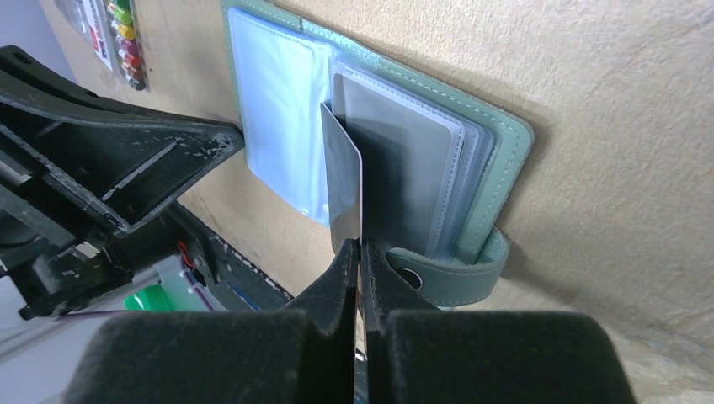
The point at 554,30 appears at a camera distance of 91 millimeters.
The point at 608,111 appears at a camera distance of 91 millimeters.
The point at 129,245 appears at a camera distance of 403 millimeters.
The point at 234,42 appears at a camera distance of 174 millimeters.
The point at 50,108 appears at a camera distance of 166 millimeters.
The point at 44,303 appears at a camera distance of 338 millimeters.
